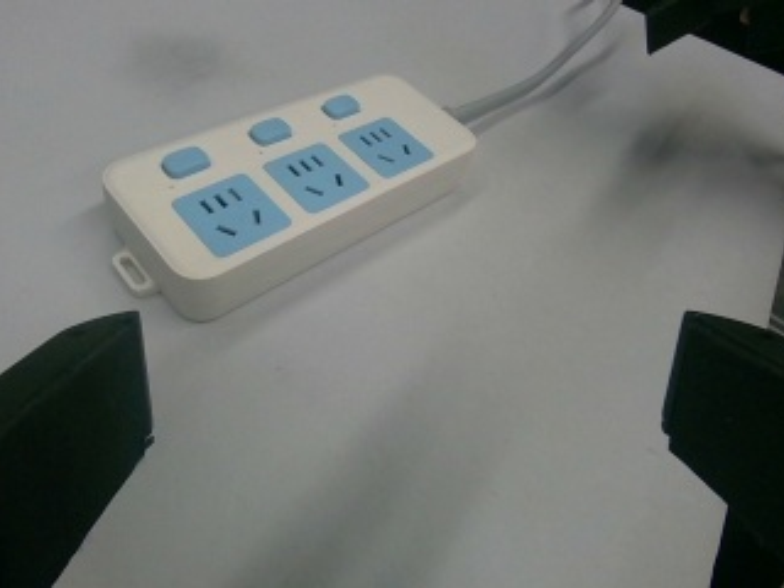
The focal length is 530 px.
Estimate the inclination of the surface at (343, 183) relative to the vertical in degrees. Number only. 88
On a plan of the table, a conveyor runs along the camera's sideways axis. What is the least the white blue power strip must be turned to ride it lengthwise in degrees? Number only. 43
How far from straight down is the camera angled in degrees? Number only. 39
